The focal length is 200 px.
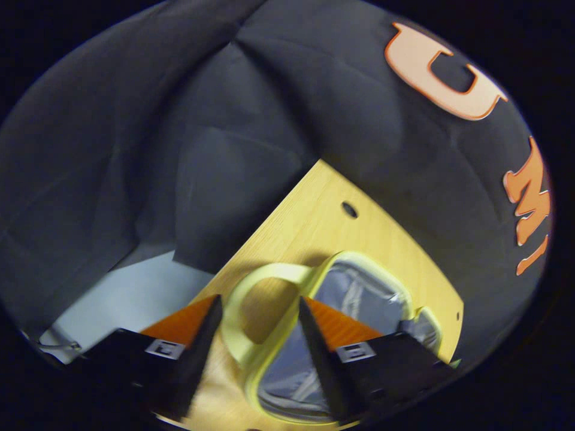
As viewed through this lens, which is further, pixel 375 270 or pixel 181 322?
pixel 375 270

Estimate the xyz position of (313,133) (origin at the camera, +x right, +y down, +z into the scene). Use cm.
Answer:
(7.9, -26.1, 49.4)

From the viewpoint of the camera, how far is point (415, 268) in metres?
0.46

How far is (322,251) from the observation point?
314 mm

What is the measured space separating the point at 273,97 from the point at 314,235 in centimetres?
40.6

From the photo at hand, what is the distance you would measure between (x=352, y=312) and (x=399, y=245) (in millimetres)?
348

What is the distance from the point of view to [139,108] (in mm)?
258

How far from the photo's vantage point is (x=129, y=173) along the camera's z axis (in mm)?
379

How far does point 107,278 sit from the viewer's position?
62.8 centimetres

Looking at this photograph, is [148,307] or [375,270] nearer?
[375,270]

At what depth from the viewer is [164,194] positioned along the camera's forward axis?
22.71 inches

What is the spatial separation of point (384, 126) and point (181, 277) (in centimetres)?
112.4

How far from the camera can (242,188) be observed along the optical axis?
2.000 ft

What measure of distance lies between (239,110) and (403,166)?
0.47 meters

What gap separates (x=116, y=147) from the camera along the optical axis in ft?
0.92

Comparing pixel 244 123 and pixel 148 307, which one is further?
pixel 148 307

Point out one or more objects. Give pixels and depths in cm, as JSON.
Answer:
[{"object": "suitcase", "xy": [360, 293], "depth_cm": 25.8}]

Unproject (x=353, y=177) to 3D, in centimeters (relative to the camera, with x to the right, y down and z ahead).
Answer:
(20.0, -12.9, 54.5)
